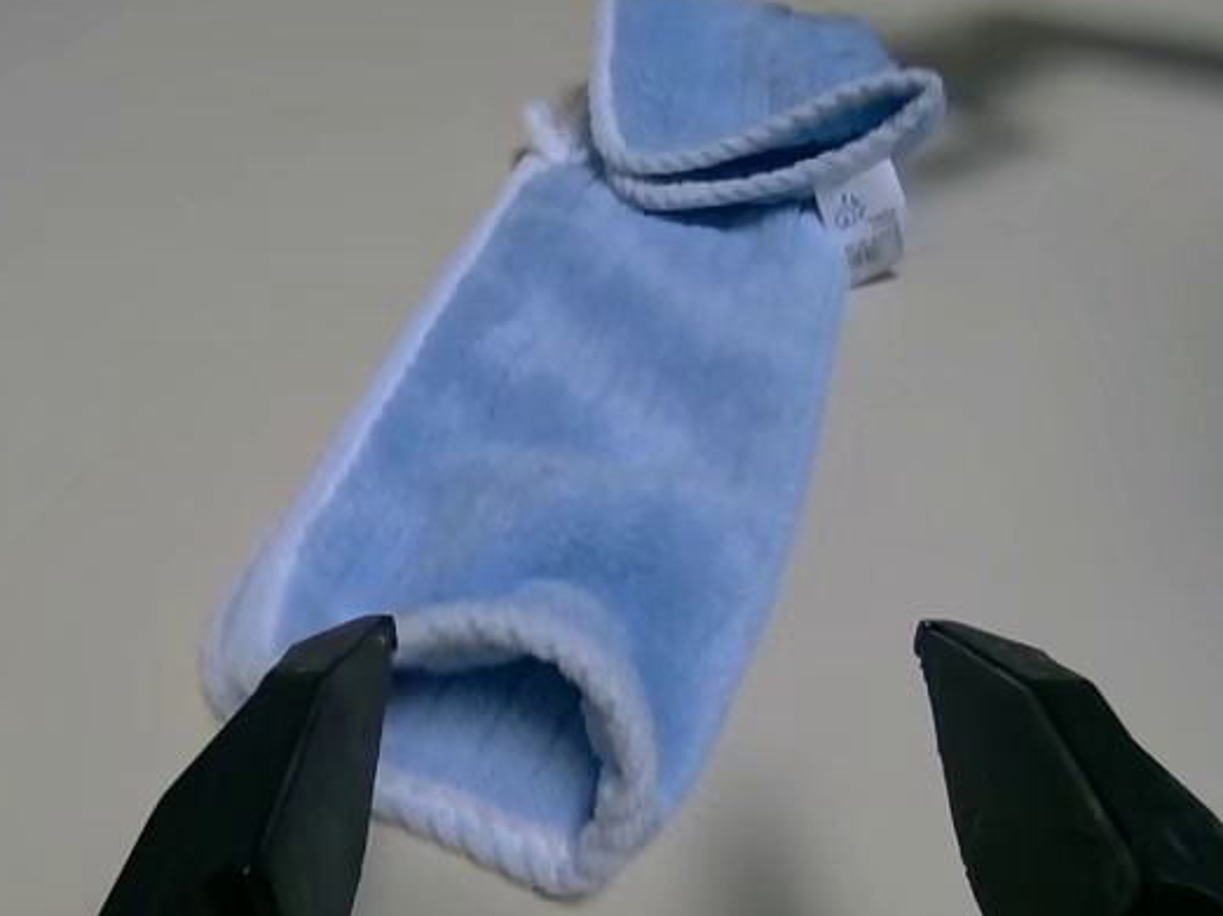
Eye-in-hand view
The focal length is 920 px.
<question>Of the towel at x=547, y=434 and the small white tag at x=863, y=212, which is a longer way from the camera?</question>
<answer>the small white tag</answer>
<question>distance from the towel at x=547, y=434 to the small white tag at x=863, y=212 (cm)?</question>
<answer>10.1 centimetres</answer>
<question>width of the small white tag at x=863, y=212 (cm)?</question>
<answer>1.7 centimetres</answer>
